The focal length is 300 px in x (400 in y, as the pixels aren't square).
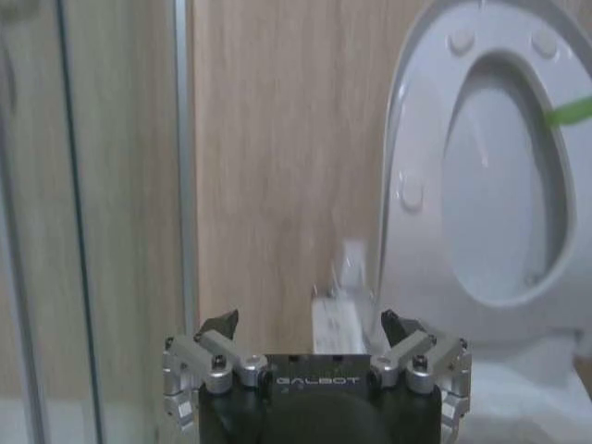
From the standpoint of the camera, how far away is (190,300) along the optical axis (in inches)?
31.06

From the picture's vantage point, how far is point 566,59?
1.600 ft

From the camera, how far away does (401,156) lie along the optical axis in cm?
46.0

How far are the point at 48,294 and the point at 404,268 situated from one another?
18.33 inches

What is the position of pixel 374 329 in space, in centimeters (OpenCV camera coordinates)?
(12.6, 13.1, 49.2)

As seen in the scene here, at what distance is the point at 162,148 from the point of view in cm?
66.3

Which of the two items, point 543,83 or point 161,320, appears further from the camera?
point 161,320

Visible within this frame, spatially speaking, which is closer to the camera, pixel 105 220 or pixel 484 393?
pixel 484 393

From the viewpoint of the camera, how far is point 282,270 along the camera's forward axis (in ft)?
2.598

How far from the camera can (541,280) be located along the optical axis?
0.470 m

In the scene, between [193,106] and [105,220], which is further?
[193,106]

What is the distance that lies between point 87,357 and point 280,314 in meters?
0.456

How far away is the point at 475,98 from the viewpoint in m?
0.508

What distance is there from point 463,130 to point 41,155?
1.960ft

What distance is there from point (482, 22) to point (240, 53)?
515 mm

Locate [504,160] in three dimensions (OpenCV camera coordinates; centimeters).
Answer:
(35.3, -8.0, 50.7)

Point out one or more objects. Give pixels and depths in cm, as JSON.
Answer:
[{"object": "lid", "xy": [416, 139], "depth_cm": 46.5}]

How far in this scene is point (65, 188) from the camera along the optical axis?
36.4 centimetres
